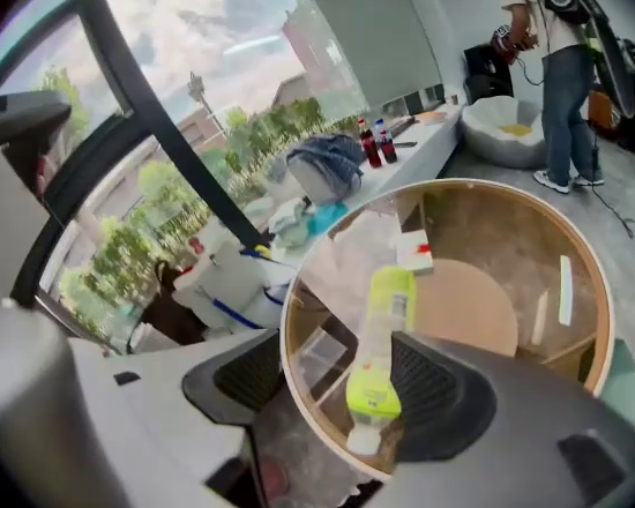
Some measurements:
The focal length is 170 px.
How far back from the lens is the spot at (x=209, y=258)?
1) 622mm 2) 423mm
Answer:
2) 423mm
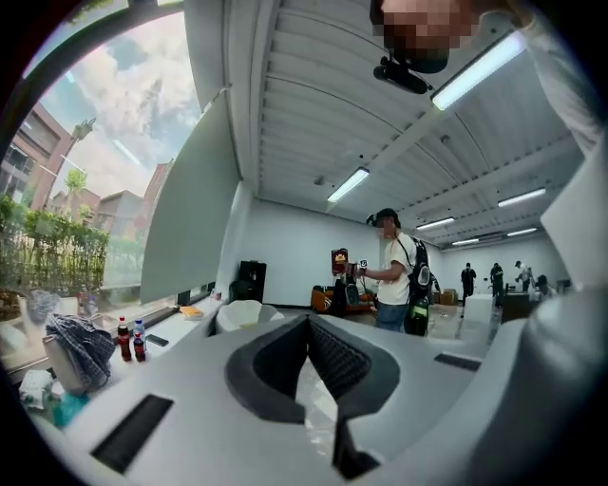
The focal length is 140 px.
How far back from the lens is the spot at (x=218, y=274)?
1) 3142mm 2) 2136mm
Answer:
2) 2136mm
